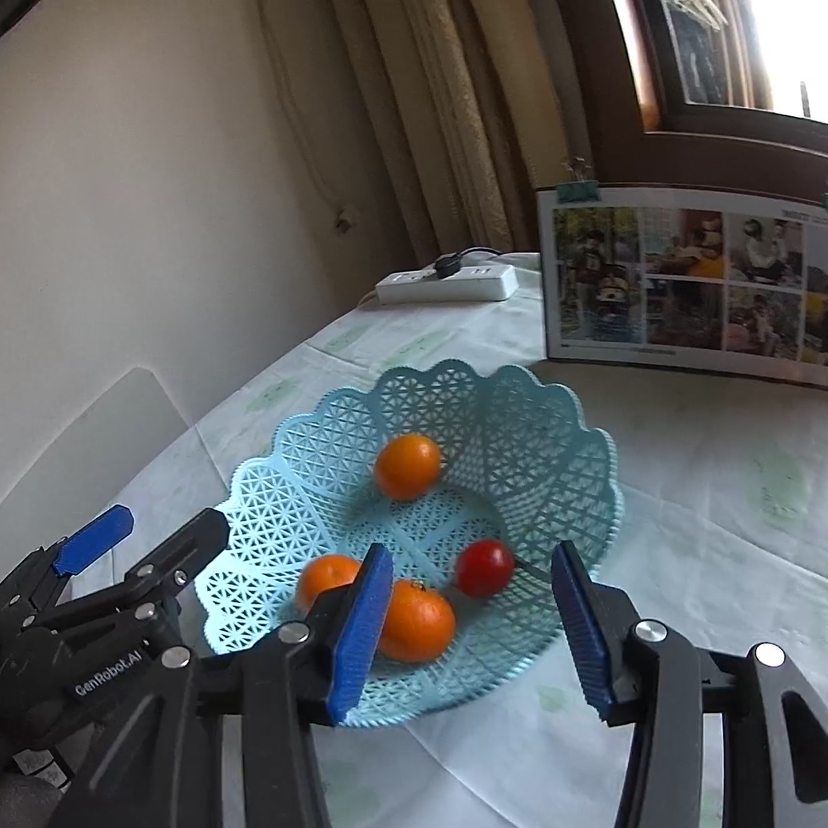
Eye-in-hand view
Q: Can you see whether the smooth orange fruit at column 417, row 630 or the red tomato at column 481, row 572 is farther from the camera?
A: red tomato
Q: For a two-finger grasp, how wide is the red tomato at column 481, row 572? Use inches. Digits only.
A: 1.1
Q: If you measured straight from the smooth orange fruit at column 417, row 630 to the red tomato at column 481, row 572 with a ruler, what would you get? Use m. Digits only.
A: 0.041
